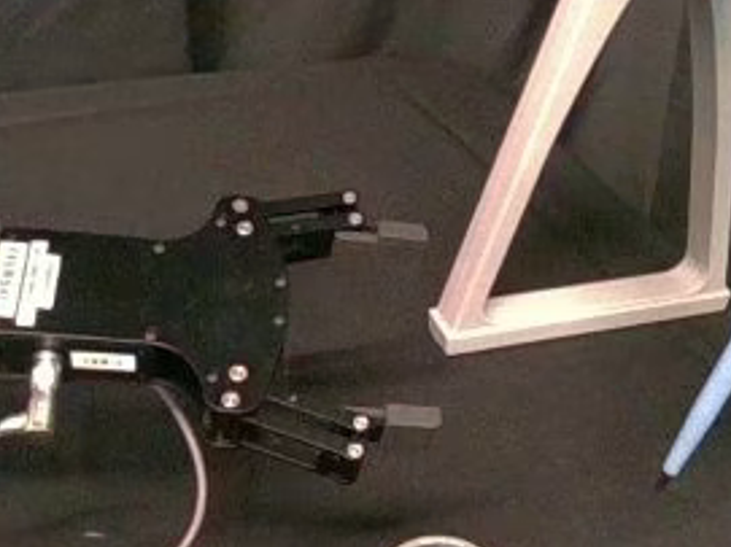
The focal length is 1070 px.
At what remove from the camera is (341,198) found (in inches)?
15.42

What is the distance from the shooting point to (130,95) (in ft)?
2.435

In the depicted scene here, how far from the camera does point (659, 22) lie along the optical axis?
0.827m

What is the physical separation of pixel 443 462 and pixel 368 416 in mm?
123

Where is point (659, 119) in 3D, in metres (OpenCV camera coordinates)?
(0.237, -0.123, 0.870)

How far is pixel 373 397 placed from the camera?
494 mm

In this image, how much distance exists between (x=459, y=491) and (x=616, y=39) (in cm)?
48.4

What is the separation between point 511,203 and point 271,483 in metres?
0.167

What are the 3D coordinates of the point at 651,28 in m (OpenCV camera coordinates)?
(0.219, -0.187, 0.828)

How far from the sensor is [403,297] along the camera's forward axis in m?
0.563

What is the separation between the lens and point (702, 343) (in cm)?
54.5

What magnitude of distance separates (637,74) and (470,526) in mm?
516

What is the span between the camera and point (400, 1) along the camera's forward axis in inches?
31.65

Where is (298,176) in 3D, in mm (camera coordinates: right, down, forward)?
(-42, -60, 667)

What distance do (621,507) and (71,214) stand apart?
35.2 cm

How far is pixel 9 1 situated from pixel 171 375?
17.47 inches

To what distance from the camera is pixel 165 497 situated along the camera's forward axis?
42.6cm

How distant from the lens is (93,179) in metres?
0.651
